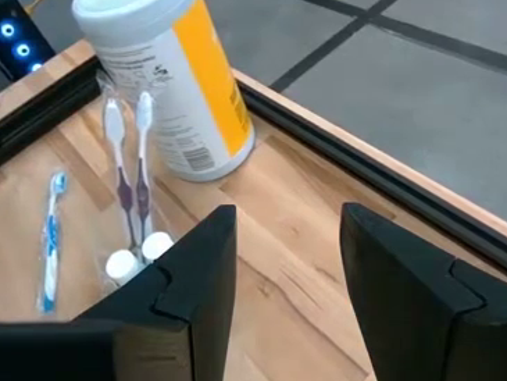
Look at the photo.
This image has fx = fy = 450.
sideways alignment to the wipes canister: 83 millimeters left
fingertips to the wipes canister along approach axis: 282 millimeters
